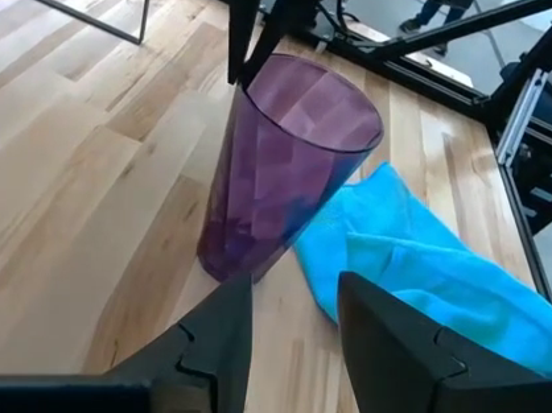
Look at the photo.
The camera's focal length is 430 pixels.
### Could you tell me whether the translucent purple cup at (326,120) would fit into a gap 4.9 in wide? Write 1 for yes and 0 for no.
1

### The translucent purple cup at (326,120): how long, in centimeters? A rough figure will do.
16 cm

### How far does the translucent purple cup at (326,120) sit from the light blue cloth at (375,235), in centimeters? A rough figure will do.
17 cm

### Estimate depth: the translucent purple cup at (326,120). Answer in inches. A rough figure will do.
11 in

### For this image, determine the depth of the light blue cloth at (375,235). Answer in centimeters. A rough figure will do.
42 cm

